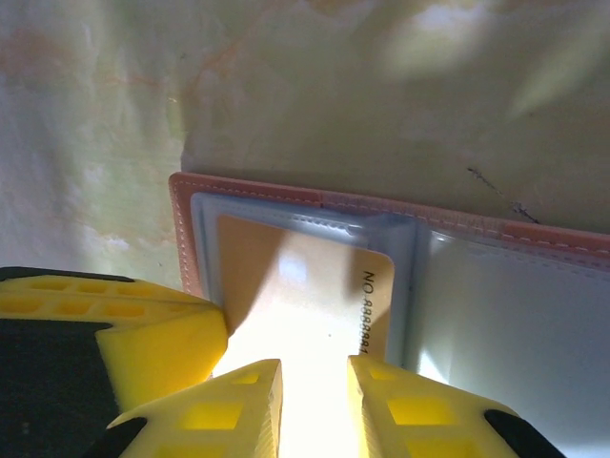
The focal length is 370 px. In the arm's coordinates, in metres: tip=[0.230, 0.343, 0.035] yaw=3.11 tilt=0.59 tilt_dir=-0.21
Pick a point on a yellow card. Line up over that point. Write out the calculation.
Yellow card: at (295, 286)
Spot straight below the gripper: (328, 360)
Offset right in the picture ≈ -0.009 m
Offset up in the picture ≈ 0.020 m
Picture right, in the arm's axes = (cos(yaw), sin(yaw)) = (cos(3.11), sin(3.11)) = (-1.000, 0.032)
Picture up, in the arm's axes = (-sin(yaw), cos(yaw)) = (-0.032, -1.000)
Move = offset right × picture right + offset up × picture up = -0.009 × (-1.000, 0.032) + 0.020 × (-0.032, -1.000) = (0.008, -0.020) m
New position = tip + move = (0.230, 0.343) + (0.008, -0.020) = (0.238, 0.323) m
Distance to move = √(0.008² + (-0.020)²) = 0.022 m
Lined up already (within 0.02 m)? 0.022 ≥ 0.02, so no
